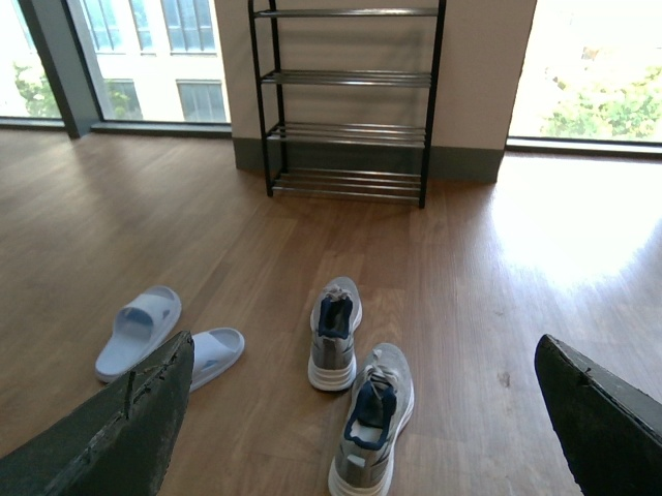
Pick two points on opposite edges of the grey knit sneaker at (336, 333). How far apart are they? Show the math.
Actual span ≈ 6.7 cm
Opposite edges: (313, 332), (353, 334)
Span in pixels = √((353 - 313)² + (334 - 332)²) = 40 px
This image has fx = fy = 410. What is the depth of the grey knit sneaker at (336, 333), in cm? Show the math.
Distance from the camera = focal length × actual span / span in pixels = 410 × 6.7 / 40 = 68.7 cm
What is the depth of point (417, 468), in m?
0.607
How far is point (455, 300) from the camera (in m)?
0.922
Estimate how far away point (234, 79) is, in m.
1.415
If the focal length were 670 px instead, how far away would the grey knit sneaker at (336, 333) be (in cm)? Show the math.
Distance from the camera = focal length × actual span / span in pixels = 670 × 6.7 / 40 = 112.2 cm
